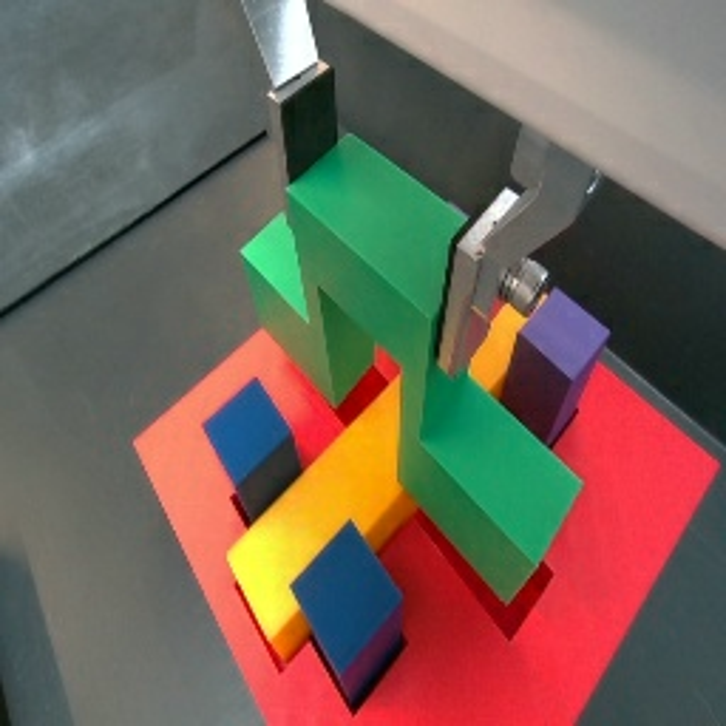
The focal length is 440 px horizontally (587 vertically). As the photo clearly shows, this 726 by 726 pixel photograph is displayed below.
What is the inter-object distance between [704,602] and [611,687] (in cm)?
6.9

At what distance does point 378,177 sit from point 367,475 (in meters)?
0.105

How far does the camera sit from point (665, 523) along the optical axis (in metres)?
0.216

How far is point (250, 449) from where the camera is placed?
7.51 inches

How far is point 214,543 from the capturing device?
230 millimetres

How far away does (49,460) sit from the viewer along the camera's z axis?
0.321 metres

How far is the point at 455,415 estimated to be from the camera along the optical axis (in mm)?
173

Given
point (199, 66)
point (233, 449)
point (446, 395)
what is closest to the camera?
point (446, 395)

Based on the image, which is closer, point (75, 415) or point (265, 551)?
point (265, 551)

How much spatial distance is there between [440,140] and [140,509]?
1.069ft

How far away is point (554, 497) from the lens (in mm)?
157

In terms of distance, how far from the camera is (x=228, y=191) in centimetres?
44.3

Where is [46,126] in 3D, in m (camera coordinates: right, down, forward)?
(-0.280, -0.161, 0.398)

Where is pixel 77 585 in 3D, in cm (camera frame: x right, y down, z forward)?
(-17.6, 10.7, 27.9)

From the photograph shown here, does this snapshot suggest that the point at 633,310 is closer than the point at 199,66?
Yes

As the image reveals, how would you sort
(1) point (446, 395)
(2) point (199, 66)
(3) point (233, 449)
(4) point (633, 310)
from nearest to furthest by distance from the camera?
(1) point (446, 395)
(3) point (233, 449)
(4) point (633, 310)
(2) point (199, 66)

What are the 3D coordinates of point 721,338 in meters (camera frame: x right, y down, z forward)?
(0.223, -0.011, 0.267)

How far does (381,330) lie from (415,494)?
0.076 meters

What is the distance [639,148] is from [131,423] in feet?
1.128

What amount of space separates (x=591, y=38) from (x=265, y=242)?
0.179 meters

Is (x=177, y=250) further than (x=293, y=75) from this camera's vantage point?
Yes

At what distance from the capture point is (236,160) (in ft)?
1.528

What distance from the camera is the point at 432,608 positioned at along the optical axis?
20.8 cm
